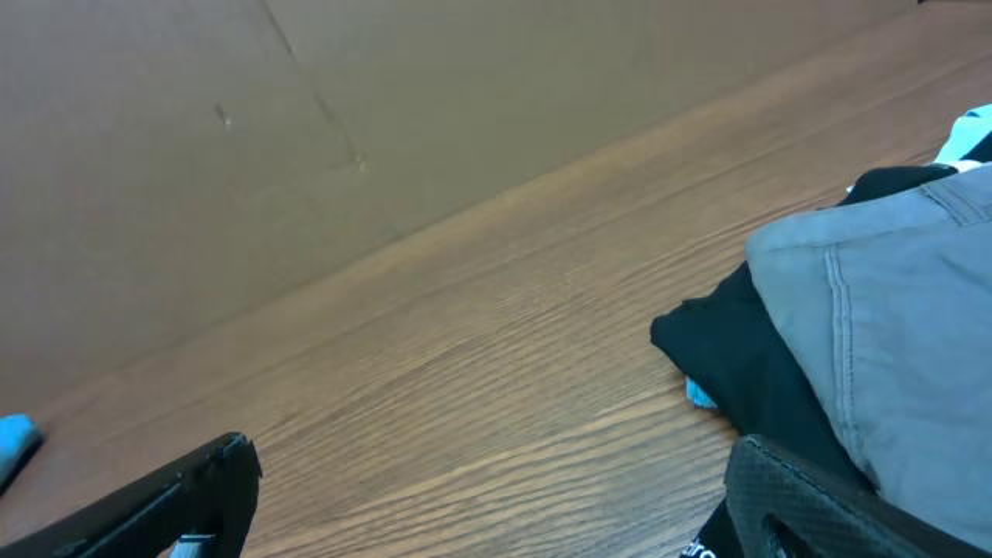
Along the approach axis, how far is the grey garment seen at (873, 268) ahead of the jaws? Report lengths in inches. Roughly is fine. ~7 in
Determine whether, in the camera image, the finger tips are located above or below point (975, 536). above
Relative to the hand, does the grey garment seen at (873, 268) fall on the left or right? right
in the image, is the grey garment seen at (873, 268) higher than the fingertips yes
